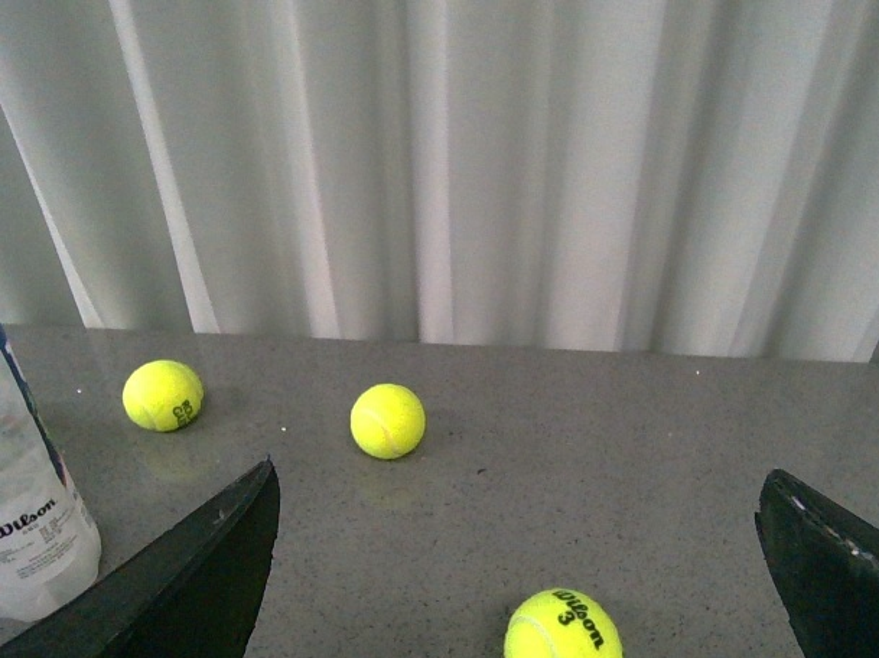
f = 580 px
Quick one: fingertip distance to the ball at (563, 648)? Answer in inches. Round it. Looks like 10 in.
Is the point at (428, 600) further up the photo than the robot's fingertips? No.
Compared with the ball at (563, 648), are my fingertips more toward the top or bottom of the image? The fingertips are nearer the top of the image than the ball at (563, 648).
